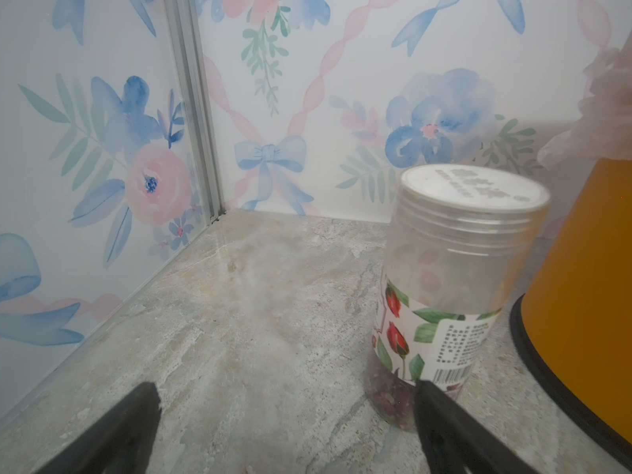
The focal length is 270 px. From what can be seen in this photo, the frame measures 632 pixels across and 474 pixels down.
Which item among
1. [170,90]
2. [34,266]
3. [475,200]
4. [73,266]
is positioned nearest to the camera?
[475,200]

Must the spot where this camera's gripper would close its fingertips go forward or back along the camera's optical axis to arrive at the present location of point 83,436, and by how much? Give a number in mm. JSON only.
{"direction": "back", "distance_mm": 33}

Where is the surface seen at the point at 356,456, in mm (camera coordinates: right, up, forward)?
(26, -142, 185)

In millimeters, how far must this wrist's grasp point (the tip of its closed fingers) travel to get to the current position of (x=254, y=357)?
167

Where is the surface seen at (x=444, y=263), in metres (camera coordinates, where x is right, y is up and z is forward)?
(0.059, -0.012, 0.132)

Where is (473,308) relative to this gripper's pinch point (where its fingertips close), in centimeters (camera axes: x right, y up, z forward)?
(8.8, 1.9, 4.7)

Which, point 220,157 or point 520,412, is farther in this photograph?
point 220,157

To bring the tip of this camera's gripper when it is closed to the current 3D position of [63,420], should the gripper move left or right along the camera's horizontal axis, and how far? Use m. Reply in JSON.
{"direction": "left", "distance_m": 0.192}

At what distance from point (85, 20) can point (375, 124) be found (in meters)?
0.41

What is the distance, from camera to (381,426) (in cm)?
20.3

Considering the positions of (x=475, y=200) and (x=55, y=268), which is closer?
(x=475, y=200)

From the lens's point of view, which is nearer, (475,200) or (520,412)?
(475,200)

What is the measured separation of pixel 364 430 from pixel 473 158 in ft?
1.34

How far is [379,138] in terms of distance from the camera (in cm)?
45.8

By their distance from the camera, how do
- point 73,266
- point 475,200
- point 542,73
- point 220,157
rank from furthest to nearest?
point 220,157, point 542,73, point 73,266, point 475,200

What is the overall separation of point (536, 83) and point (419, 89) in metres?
0.15

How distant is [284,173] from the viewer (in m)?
0.51

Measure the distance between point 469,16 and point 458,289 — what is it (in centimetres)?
40.5

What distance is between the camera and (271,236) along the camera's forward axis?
0.43 metres

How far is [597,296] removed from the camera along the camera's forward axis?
20.3 centimetres

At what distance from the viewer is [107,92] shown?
0.32m

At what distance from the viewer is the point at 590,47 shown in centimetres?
37.7

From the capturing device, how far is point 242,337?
0.26 metres

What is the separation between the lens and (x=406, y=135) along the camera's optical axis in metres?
0.45

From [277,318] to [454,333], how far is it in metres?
0.18

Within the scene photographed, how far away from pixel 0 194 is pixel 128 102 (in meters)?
0.20

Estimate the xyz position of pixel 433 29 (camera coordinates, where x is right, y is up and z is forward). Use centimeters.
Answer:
(15.8, 26.8, 39.0)
